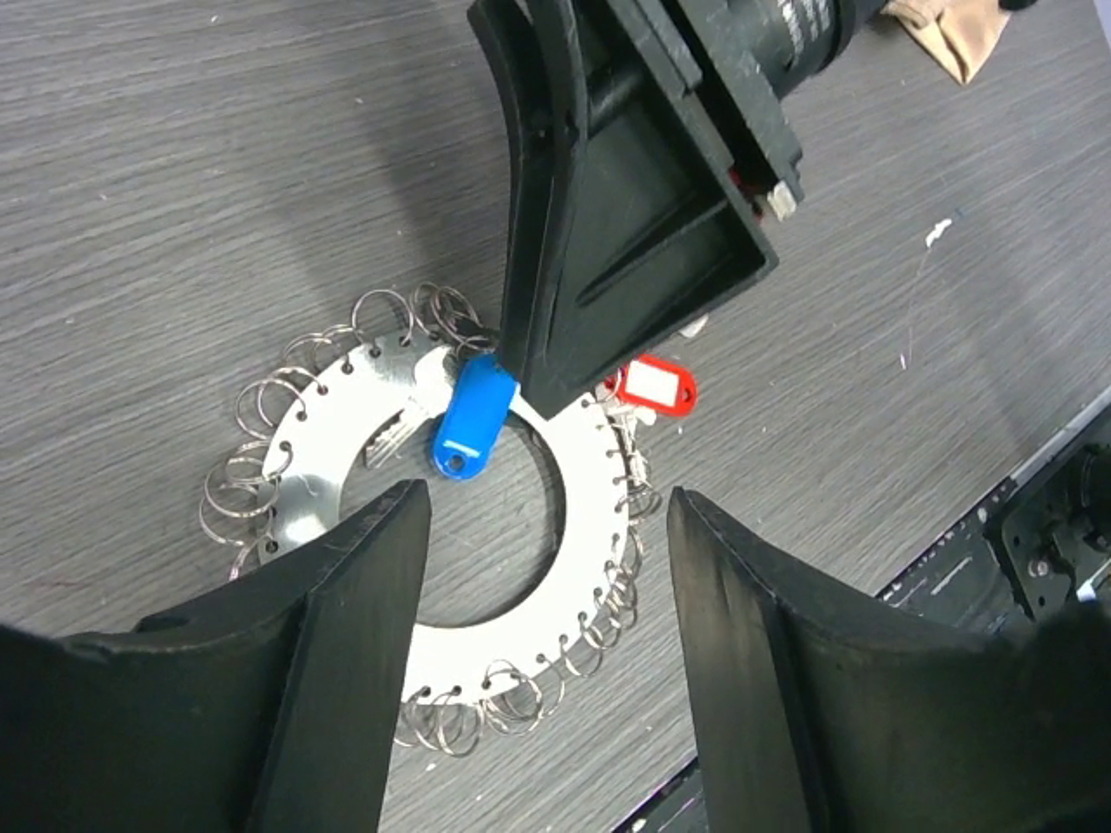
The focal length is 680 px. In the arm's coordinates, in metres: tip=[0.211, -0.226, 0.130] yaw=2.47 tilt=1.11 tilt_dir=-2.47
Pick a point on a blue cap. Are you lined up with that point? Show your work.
Blue cap: pixel (471, 415)
Where the gripper would land if lowered straight down: (414, 514)
Error right in the image: about 0.015 m
Error up in the image: about 0.035 m
Image right, in the arm's axes = (cos(yaw), sin(yaw)) = (cos(2.47), sin(2.47)) = (-0.783, 0.622)
Image up, in the arm's axes = (-sin(yaw), cos(yaw)) = (-0.622, -0.783)
Move = error right * image right + error up * image up = 0.015 * (-0.783, 0.622) + 0.035 * (-0.622, -0.783) = (-0.034, -0.018) m
New position = tip + move = (0.211, -0.226) + (-0.034, -0.018) = (0.177, -0.244) m
Length of the move = sqrt((-0.034)^2 + (-0.018)^2) = 0.038 m
Lined up (within 0.02 m)? 0.038 >= 0.02, so no
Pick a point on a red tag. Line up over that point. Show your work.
Red tag: pixel (658, 387)
Where the gripper would land if lowered straight down: (414, 514)
Error right in the image: about 0.104 m
Error up in the image: about 0.057 m
Image right, in the arm's axes = (cos(yaw), sin(yaw)) = (cos(2.47), sin(2.47)) = (-0.783, 0.622)
Image up, in the arm's axes = (-sin(yaw), cos(yaw)) = (-0.622, -0.783)
Move = error right * image right + error up * image up = 0.104 * (-0.783, 0.622) + 0.057 * (-0.622, -0.783) = (-0.117, 0.020) m
New position = tip + move = (0.211, -0.226) + (-0.117, 0.020) = (0.094, -0.206) m
Length of the move = sqrt((-0.117)^2 + 0.020^2) = 0.119 m
Lined up before the move (within 0.02 m)? 0.119 >= 0.02, so no
